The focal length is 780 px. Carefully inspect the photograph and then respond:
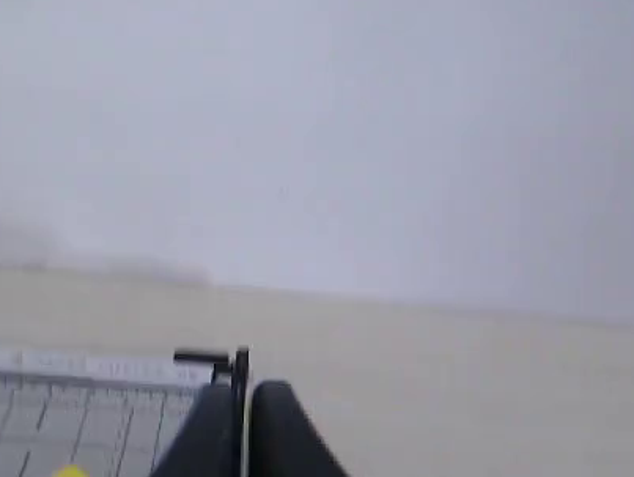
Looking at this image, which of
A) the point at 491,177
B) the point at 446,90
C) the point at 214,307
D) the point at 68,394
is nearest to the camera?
the point at 68,394

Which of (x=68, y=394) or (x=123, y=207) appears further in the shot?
(x=123, y=207)

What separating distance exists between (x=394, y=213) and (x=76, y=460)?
1.002 feet

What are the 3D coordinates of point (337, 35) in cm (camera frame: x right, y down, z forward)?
(1.4, -14.1, 54.3)

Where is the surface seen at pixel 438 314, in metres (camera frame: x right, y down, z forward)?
(0.103, 0.065, 0.685)

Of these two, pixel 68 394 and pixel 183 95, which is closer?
pixel 68 394

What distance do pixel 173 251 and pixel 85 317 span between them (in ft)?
0.302

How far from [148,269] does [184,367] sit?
157 mm

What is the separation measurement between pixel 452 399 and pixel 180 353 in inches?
8.27

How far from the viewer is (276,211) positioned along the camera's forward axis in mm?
634

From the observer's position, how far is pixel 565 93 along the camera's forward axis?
56.6cm

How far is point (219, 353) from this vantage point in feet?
1.863

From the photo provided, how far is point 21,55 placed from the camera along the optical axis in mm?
556

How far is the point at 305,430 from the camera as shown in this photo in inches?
3.99

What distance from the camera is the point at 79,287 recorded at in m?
0.664

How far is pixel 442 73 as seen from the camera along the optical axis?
1.832 feet

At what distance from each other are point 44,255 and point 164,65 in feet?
0.726

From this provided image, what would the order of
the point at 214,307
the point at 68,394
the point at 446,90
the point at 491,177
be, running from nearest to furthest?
the point at 68,394, the point at 446,90, the point at 491,177, the point at 214,307

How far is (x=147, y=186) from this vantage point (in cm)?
62.2

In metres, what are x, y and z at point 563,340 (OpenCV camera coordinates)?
(0.203, 0.084, 0.674)

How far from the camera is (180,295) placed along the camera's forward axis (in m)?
0.669

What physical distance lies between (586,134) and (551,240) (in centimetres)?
9.6

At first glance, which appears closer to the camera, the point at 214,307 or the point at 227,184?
the point at 227,184
